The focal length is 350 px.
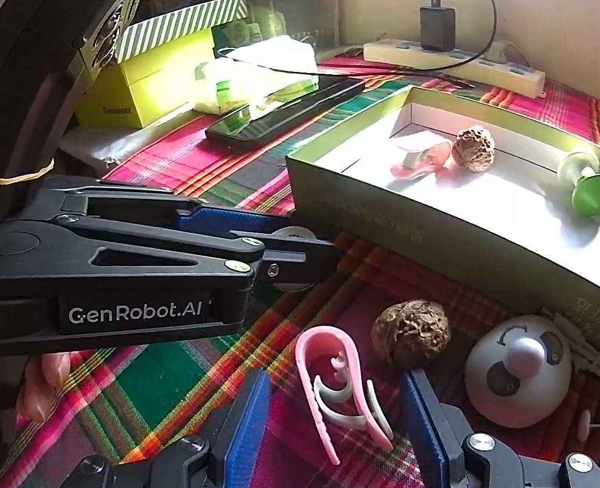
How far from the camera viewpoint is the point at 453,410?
8.2cm

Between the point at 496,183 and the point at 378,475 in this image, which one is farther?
the point at 496,183

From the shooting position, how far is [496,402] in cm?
9.5

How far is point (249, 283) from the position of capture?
91mm

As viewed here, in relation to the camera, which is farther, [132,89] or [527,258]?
[132,89]

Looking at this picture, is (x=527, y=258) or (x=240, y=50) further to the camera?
(x=240, y=50)

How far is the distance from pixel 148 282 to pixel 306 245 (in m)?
0.076

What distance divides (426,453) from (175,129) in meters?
0.385

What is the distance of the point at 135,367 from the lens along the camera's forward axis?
0.144m

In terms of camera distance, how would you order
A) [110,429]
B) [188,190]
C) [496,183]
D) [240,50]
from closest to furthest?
[110,429] → [496,183] → [188,190] → [240,50]

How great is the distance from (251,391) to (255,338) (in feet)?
0.160

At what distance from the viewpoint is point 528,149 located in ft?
0.680

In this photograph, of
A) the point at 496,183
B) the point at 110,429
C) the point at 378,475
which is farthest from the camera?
the point at 496,183

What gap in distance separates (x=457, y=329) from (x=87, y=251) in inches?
5.34

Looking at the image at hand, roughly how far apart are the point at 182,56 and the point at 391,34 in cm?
36.2

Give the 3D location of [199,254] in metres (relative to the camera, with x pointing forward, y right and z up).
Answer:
(0.101, -0.030, -0.003)

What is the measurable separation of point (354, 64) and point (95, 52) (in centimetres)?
44.0

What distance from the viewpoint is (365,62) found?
0.455 m

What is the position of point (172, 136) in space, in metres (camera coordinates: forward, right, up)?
(0.343, -0.138, 0.118)

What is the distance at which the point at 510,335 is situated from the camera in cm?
10.2

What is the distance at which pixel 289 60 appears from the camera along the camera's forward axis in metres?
0.356

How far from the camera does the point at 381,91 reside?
1.125ft

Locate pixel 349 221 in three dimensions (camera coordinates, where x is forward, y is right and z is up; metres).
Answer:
(0.175, 0.025, 0.012)
